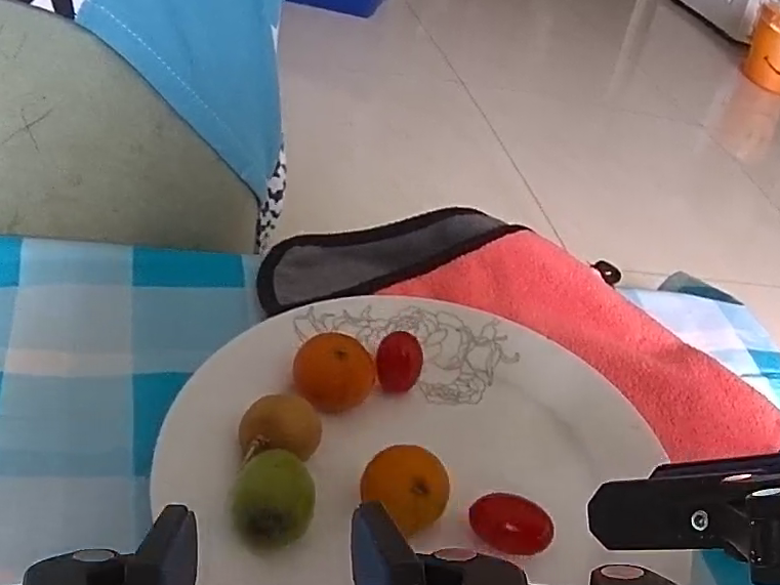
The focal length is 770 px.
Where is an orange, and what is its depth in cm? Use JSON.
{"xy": [330, 364], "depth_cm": 29.3}
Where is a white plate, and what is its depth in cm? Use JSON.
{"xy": [524, 419], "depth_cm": 30.9}
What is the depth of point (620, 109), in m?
1.50
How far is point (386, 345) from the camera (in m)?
0.32
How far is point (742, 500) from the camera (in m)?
0.15
